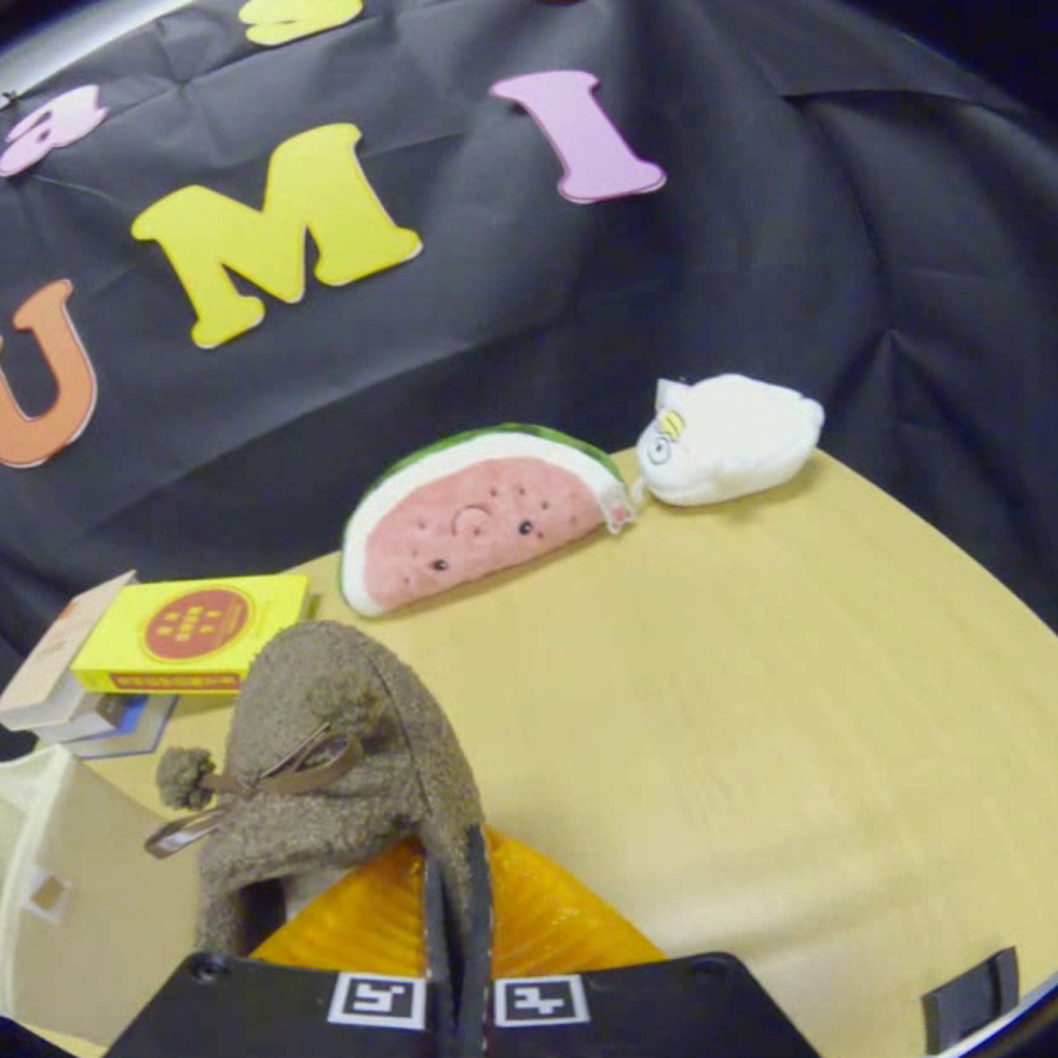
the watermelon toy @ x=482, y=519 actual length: 283 mm
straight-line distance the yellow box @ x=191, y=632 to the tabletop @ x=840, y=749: 609 mm
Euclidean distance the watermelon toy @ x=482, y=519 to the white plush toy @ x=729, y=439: 259 mm
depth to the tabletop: 282 mm
